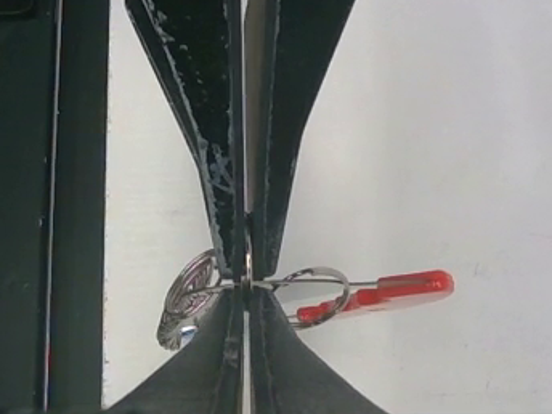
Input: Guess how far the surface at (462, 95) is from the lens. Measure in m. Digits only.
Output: 0.42
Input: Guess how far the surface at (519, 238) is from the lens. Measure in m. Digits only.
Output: 0.39
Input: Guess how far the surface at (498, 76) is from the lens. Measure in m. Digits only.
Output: 0.42
